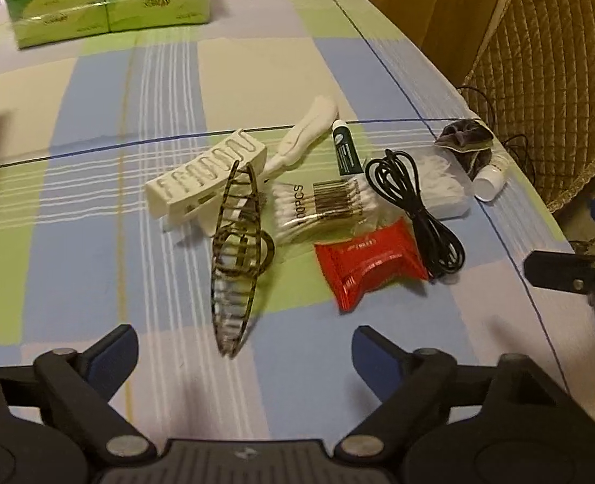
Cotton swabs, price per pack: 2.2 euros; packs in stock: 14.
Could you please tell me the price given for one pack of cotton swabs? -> 2.2 euros per pack
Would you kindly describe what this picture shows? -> A dark gripper is held over a cloth-covered table with small items on it, including a claw hair clip, a bag of cotton swabs, a shiny wrapped packet, a coiled cable and a white plastic object with a handle.
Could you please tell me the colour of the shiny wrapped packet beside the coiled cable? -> The shiny wrapped packet is red.
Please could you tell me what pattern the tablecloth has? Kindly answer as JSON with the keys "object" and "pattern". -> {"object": "tablecloth", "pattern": "plaid"}
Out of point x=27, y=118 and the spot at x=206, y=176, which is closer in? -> spot at x=206, y=176
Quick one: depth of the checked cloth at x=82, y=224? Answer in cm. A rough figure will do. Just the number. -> 26
